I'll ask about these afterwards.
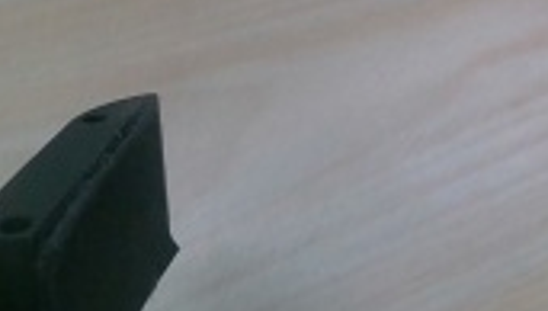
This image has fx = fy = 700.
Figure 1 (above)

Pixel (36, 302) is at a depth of 67 millimetres.
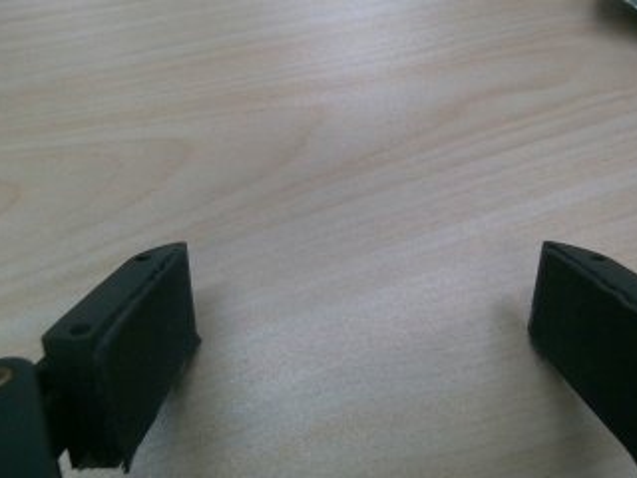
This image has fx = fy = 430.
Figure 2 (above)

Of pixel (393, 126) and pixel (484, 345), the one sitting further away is pixel (393, 126).
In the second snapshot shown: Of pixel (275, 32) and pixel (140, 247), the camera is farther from pixel (275, 32).
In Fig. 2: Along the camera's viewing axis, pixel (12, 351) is 101 millimetres out.
